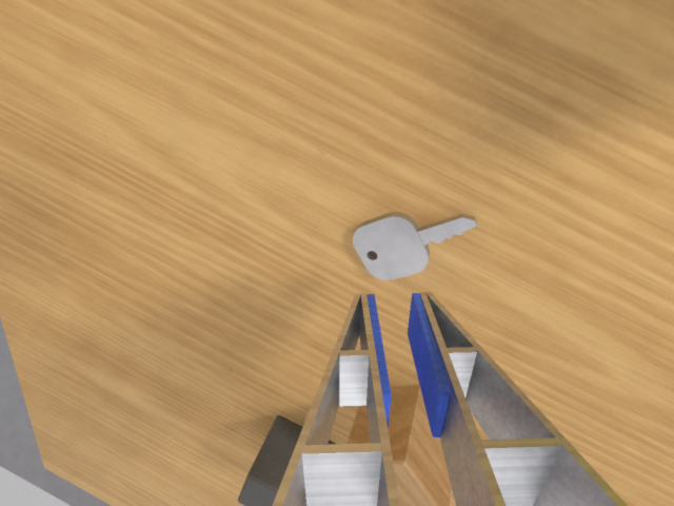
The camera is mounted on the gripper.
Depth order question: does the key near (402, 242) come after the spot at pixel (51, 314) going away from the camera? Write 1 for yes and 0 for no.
0
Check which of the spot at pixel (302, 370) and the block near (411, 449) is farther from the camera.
the spot at pixel (302, 370)
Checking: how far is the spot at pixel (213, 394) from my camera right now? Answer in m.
0.247 m
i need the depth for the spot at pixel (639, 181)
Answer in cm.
11.1 cm
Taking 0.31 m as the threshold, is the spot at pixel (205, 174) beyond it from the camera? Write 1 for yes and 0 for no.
0
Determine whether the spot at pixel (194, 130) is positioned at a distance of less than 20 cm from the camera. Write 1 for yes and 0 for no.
1
